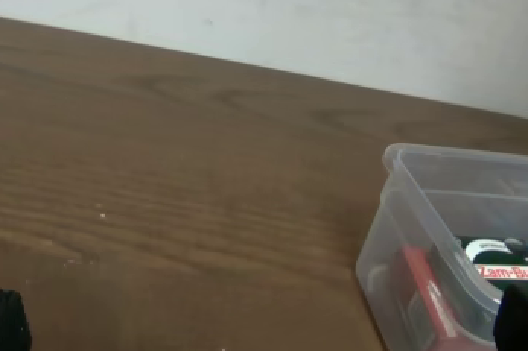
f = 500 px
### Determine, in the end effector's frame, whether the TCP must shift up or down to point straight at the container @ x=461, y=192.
The gripper should go down.

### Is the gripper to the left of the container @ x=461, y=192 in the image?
Yes

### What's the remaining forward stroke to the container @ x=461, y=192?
Still 22.3 cm.

